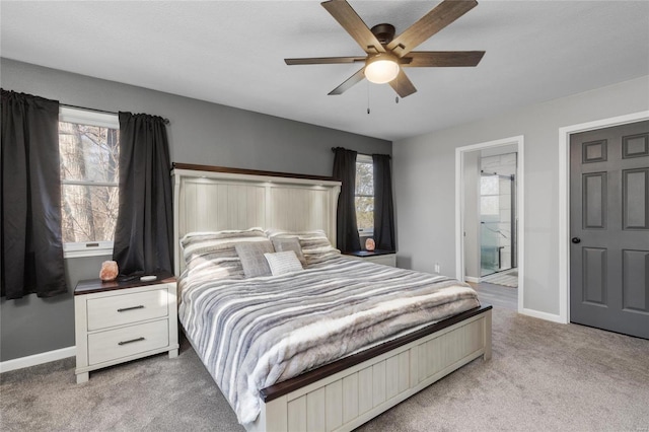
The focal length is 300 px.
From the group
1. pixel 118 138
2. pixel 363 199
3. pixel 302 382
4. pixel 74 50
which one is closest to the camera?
pixel 302 382

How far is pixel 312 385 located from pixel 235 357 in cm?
44

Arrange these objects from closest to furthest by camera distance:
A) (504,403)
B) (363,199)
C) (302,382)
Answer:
(302,382), (504,403), (363,199)

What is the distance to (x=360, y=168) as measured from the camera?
495 centimetres

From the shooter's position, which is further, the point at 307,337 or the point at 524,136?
the point at 524,136

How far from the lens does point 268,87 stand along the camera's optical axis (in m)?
3.03

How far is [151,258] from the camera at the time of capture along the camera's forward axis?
2.94m

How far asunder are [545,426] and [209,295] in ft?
7.49

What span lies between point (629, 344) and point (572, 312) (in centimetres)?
56

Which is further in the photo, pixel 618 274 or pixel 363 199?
pixel 363 199

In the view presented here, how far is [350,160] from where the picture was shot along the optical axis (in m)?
4.55

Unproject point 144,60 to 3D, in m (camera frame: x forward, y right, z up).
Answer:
(2.48, -1.50, 1.30)

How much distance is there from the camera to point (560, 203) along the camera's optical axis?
11.2 feet

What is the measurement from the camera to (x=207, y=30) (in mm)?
2107

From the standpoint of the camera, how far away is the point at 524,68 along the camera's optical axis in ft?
8.71

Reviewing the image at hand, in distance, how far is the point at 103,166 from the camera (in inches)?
115

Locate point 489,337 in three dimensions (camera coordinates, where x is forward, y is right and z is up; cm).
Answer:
(250, 138, -102)

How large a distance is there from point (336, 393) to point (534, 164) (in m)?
3.56

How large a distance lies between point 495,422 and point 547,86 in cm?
313

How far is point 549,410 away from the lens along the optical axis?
1896 mm

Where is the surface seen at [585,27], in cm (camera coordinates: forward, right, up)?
(209, 183, 132)

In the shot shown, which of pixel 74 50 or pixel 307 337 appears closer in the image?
pixel 307 337

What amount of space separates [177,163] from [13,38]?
1.38 metres
